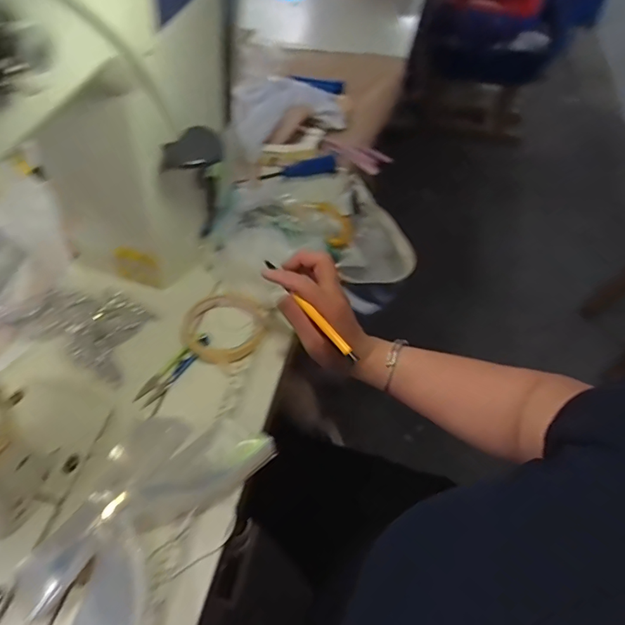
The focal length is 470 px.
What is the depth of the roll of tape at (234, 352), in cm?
55.1
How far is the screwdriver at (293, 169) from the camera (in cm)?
71.7
